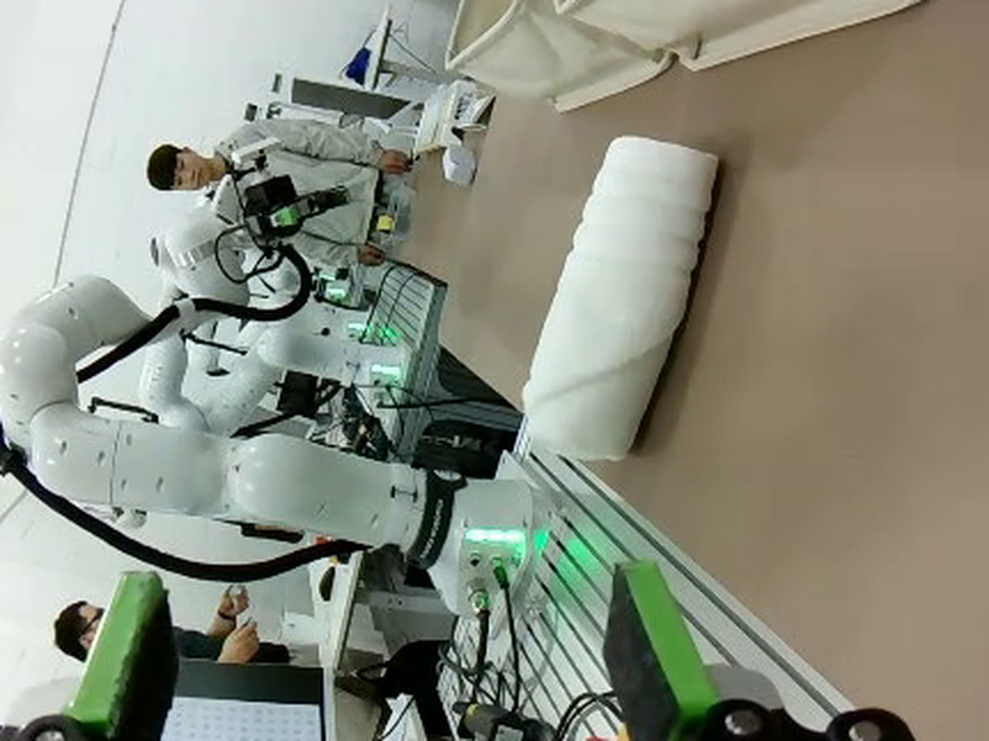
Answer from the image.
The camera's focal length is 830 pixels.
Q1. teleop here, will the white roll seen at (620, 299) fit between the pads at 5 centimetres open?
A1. No.

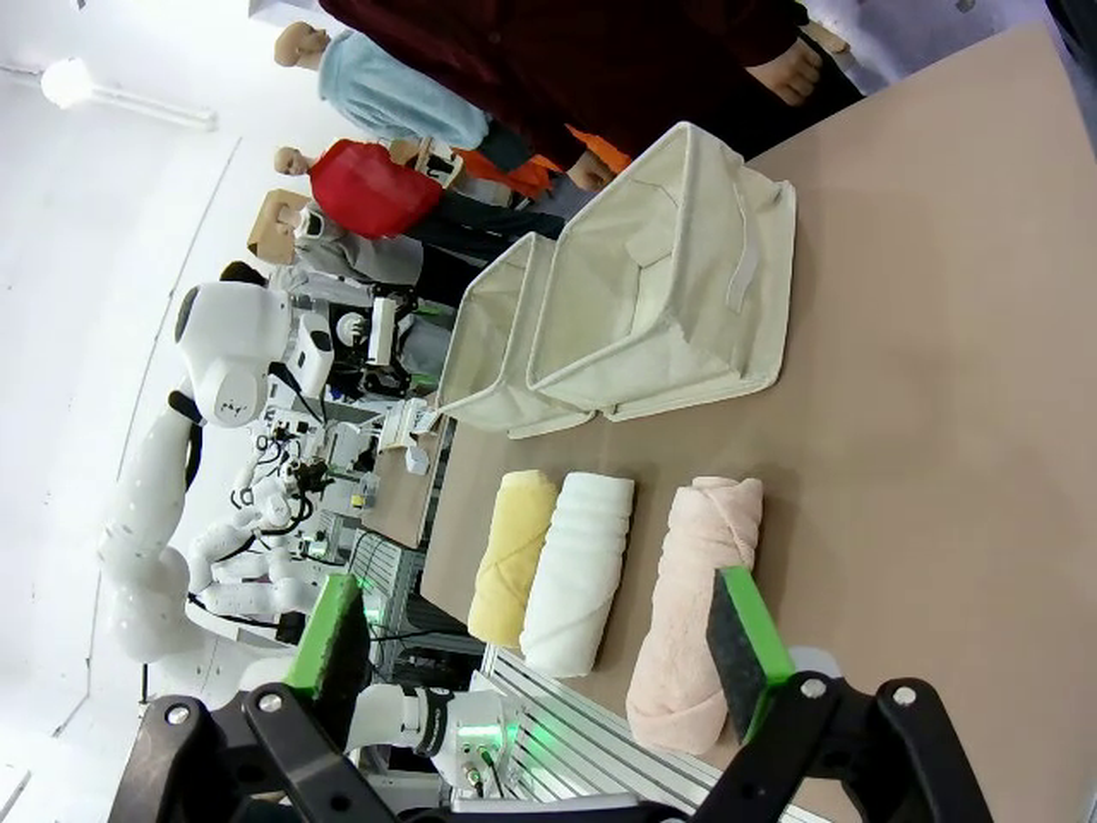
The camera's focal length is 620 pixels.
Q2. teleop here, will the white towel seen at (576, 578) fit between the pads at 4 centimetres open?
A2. No.

